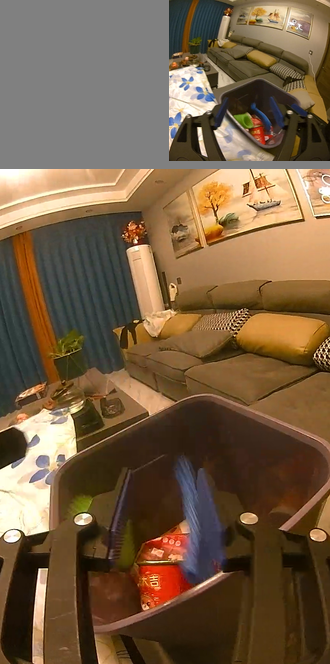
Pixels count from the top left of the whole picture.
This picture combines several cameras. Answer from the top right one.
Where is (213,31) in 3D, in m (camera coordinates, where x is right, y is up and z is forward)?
(-1.516, 2.051, 2.395)

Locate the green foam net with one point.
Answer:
[244,118]

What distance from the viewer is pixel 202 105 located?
0.720 feet

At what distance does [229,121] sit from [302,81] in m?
0.954

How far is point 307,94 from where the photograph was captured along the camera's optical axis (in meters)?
0.452

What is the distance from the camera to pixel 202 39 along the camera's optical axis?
2.282 m

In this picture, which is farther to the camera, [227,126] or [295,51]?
[295,51]

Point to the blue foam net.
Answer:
(260, 115)

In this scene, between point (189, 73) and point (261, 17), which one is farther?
point (261, 17)

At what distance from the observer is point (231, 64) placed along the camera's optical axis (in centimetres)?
138.9

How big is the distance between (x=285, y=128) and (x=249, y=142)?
155 millimetres

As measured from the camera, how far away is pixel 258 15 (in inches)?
66.78

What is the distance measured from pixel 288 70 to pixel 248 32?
72.16 inches

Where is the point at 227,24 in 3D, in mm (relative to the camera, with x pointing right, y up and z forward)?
(-915, 2281, 2372)

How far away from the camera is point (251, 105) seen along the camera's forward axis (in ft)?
1.260

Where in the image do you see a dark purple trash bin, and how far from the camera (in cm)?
[259,81], 35.5 cm

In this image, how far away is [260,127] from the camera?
0.232m

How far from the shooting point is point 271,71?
54.54 inches

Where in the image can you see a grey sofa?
(247,68)

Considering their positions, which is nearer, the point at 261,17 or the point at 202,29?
the point at 261,17

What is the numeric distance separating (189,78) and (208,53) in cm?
231.8
